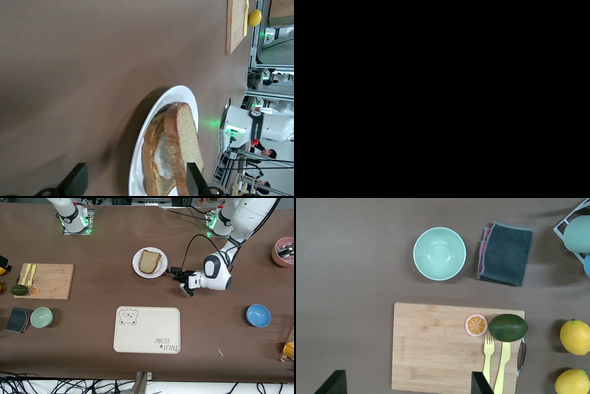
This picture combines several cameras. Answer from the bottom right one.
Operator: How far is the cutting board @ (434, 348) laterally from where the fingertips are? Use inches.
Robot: 1.6 right
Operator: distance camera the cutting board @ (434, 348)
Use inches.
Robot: 21.7
